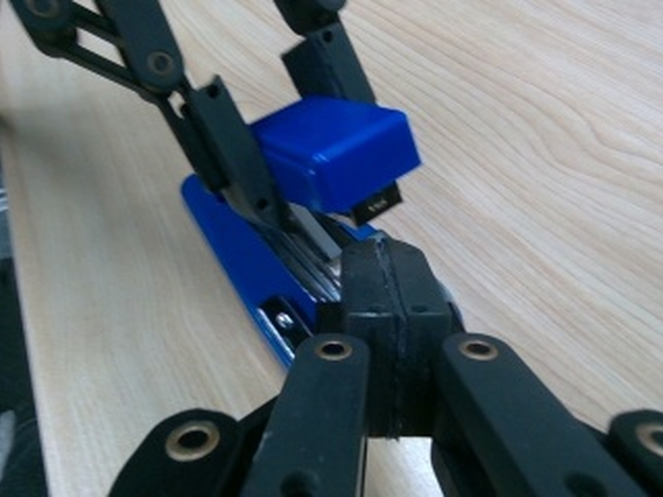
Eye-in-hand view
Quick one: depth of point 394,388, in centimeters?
Estimated at 6.8 cm.
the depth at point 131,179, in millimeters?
Estimated at 224 mm.
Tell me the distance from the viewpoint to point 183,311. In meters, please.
I'd estimate 0.170 m.
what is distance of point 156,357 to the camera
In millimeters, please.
Roughly 159 mm from the viewpoint.
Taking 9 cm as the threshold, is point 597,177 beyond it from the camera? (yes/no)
yes
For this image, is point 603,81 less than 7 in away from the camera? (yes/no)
no
